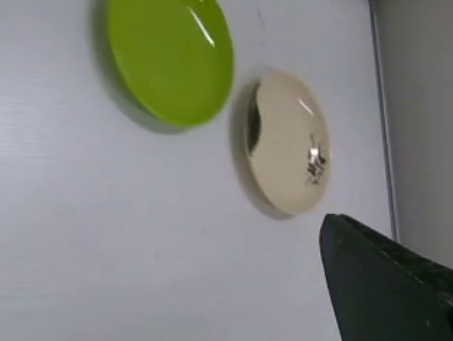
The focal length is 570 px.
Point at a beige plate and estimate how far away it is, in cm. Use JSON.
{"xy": [286, 123], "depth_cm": 59.6}
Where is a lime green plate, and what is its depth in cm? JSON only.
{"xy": [166, 25], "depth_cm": 48.6}
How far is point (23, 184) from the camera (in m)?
0.38
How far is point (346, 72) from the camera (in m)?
0.71
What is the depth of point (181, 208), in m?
0.48
